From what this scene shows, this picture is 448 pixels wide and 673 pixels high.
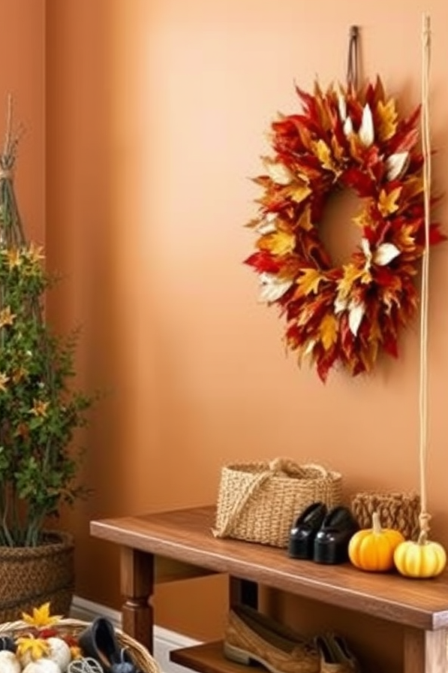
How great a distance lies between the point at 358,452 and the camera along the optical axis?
11.9 ft

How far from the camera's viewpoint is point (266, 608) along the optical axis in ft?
12.9

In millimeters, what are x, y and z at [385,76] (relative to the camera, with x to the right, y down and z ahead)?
(392, -632, 3511)

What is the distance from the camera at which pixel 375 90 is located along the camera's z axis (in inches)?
137

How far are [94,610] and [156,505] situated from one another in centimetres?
54

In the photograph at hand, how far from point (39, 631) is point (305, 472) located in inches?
31.4

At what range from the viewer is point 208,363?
4.10 meters

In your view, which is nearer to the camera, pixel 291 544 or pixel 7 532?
pixel 291 544

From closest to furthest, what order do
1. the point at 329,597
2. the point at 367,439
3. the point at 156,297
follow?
the point at 329,597 → the point at 367,439 → the point at 156,297

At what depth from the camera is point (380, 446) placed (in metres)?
3.56

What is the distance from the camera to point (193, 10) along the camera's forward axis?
4.12m

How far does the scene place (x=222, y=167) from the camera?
4.03 m

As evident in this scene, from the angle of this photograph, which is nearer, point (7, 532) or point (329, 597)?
point (329, 597)

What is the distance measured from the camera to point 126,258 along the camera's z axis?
4.45m

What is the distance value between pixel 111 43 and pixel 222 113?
0.64 meters

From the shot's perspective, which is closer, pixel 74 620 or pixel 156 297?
pixel 74 620

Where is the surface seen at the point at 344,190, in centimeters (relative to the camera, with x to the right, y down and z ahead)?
(30, -36, 359)

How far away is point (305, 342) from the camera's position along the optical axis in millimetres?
3648

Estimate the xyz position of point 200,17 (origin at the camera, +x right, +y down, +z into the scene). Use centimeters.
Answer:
(-7, -90, 410)

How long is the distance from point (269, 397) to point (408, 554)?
0.92 m

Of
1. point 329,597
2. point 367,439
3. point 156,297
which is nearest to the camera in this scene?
point 329,597

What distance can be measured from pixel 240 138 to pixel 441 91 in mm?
756

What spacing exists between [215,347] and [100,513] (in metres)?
0.83
